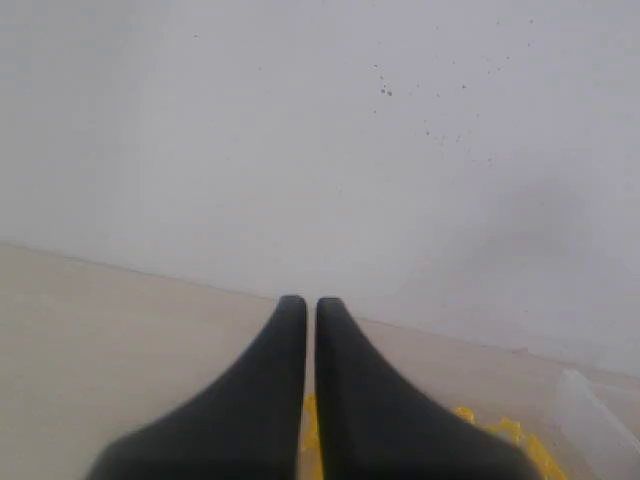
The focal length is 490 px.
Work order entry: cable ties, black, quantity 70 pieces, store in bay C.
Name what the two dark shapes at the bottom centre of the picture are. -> The gripper's fingers
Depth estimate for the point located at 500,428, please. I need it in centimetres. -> Maybe 50.7 centimeters.
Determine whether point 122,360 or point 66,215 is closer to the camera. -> It looks like point 122,360 is nearer.
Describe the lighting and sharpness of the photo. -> The light is dim and flat, and the image looks soft and slightly blurry.
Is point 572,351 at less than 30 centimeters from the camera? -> nope
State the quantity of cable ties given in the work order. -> The work order lists 70 pieces.
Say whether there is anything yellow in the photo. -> Yes, there is.
